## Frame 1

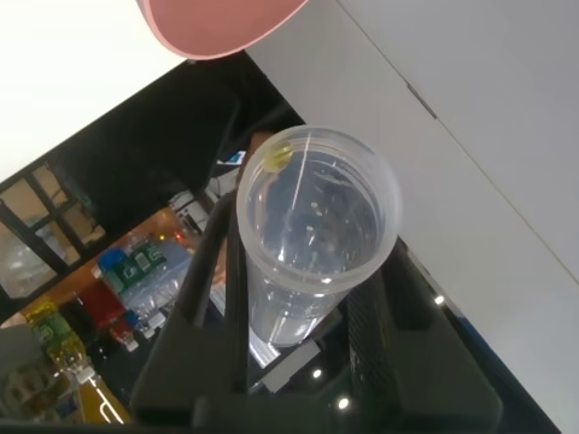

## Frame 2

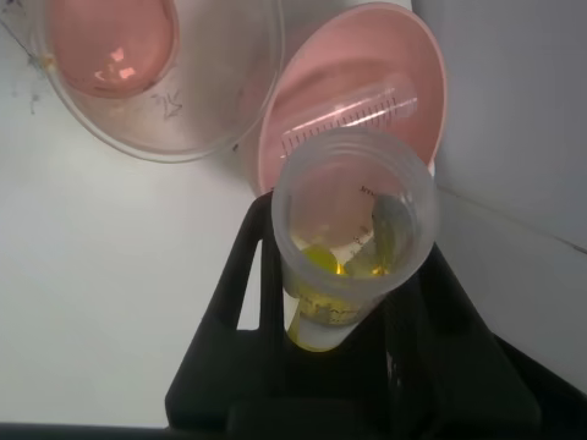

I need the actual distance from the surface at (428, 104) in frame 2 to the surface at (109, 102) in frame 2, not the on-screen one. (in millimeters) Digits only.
203
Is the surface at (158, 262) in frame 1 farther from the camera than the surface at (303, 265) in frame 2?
Yep
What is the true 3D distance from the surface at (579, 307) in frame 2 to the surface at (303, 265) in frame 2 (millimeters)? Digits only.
435
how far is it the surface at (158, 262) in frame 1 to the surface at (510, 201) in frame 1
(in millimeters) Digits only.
704
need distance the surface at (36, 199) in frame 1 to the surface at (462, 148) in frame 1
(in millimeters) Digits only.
1391
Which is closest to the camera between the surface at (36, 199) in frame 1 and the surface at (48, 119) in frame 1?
surface at (48, 119) in frame 1
